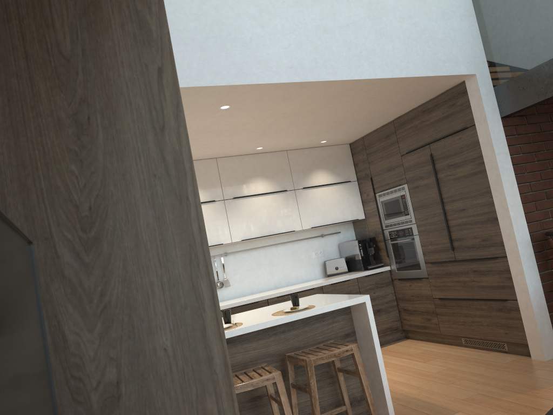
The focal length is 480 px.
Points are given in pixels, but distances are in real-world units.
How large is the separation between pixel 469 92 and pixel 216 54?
7.43 ft

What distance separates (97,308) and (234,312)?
438 centimetres

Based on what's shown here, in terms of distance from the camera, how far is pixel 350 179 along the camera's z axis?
19.2ft

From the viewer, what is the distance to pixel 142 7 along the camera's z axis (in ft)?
1.93

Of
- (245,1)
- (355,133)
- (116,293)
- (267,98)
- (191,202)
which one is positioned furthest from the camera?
(355,133)

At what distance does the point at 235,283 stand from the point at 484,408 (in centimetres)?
297

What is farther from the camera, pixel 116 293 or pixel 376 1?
pixel 376 1

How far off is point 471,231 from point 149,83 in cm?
422

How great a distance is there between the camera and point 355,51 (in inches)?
142

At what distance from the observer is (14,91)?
52 centimetres

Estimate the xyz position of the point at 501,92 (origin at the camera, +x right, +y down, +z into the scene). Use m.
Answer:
(1.89, -0.96, 4.01)

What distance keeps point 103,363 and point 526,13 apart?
4235mm

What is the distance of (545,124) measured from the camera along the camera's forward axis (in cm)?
425

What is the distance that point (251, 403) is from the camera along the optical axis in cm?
311

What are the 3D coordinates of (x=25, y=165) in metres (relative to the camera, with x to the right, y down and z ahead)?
(-0.27, -0.04, 0.51)

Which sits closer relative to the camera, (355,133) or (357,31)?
(357,31)

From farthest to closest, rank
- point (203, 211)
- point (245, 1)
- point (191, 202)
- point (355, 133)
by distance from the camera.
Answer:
1. point (355, 133)
2. point (203, 211)
3. point (245, 1)
4. point (191, 202)

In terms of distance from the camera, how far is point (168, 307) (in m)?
0.54

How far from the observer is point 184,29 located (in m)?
3.11

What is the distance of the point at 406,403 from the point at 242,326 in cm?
145

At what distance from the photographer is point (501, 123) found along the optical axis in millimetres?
4047

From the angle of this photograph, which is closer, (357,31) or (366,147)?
(357,31)

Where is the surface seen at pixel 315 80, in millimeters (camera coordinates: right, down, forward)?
(276, -905, 3423)
